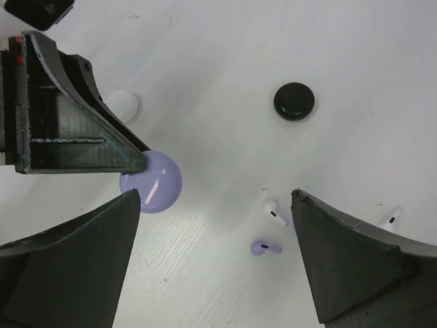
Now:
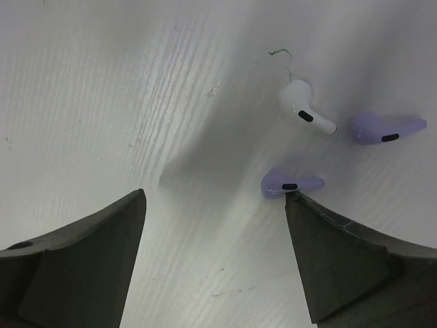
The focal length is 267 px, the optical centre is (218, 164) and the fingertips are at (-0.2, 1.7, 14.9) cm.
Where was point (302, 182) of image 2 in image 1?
[271, 246]
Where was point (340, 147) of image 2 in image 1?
[289, 234]
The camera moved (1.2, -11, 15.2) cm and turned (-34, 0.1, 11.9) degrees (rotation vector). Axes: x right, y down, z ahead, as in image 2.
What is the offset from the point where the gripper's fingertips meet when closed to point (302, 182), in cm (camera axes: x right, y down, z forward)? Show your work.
In image 1: (271, 246)
Lens distortion: small
Without the rotation = (271, 246) rotated by (34, -0.1, -11.9) degrees = (270, 71)
Disparity in y = 71 − 182 = -111 px
Pixels from centre = 71 − 164 = -93 px
Depth = (focal length × move down − pixels from centre × move ahead) ÷ disparity = (267 × (-11) − (-93) × 15.2) ÷ (-111) = (-2937 − (-1413.6)) ÷ (-111) = -1523.4 ÷ (-111) = 13.7 cm
Right of the camera = (x − centre x) × depth ÷ focal length = (302 − 218) × 13.7 ÷ 267 = 4.3 cm
Down from the camera = (y − centre y) × depth ÷ focal length = (182 − 164) × 13.7 ÷ 267 = 0.9 cm
Offset = (right, down, depth) − fingertips = (4.3, 0.9, 13.7) − (-0.2, 1.7, 14.9) = (4.5, -0.8, -1.2) cm
Between the fingers? maybe
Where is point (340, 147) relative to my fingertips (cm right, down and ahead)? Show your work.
In image 1: (289, 234)
Lens distortion: small
Without the rotation = (289, 234) rotated by (34, -0.1, -11.9) degrees = (288, 54)
Disparity in y = 54 − 147 = -93 px
Pixels from centre = 54 − 164 = -110 px
Depth = (focal length × move down − pixels from centre × move ahead) ÷ disparity = (267 × (-11) − (-110) × 15.2) ÷ (-93) = (-2937 − (-1672)) ÷ (-93) = -1265 ÷ (-93) = 13.6 cm
Right of the camera = (x − centre x) × depth ÷ focal length = (340 − 218) × 13.6 ÷ 267 = 6.2 cm
Down from the camera = (y − centre y) × depth ÷ focal length = (147 − 164) × 13.6 ÷ 267 = -0.9 cm
Offset = (right, down, depth) − fingertips = (6.2, -0.9, 13.6) − (-0.2, 1.7, 14.9) = (6.4, -2.6, -1.3) cm
Between the fingers? no
